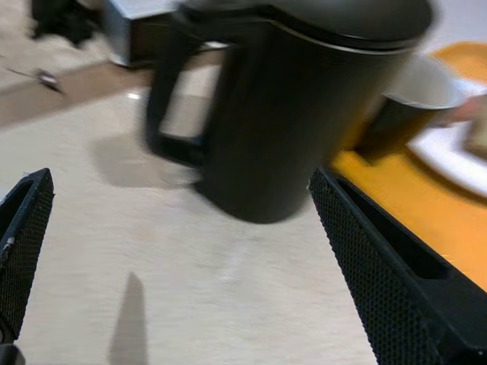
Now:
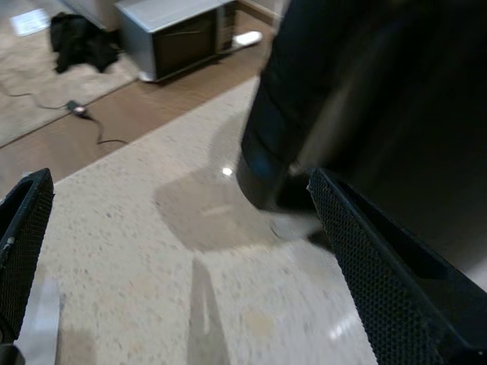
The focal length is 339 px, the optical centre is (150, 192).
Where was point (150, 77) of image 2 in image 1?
[122, 61]
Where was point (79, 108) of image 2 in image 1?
[48, 77]
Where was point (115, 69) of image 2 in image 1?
[90, 47]
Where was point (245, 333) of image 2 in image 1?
[132, 238]
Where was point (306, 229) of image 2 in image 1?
[191, 181]
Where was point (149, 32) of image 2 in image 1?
[126, 17]
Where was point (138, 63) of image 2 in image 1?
[112, 45]
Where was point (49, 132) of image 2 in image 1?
[15, 97]
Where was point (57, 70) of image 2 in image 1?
[32, 37]
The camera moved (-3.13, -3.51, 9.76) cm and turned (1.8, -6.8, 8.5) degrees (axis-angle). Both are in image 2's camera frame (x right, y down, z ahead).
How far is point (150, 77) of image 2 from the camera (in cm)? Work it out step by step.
Same point in image 1: (122, 61)
Lens distortion: small
Corrected for the turn = (122, 61) rotated by (-1.8, 6.8, -8.5) degrees = (144, 76)
Parallax in x = 144 - 150 = -6 px, too small to triangulate
Estimated depth ≈ 164.5 cm
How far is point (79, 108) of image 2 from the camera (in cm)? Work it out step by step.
Same point in image 1: (48, 77)
Lens distortion: small
Corrected for the turn = (48, 77) rotated by (-1.8, 6.8, -8.5) degrees = (77, 105)
Parallax in y = 105 - 108 = -3 px, too small to triangulate
Estimated depth ≈ 157.9 cm
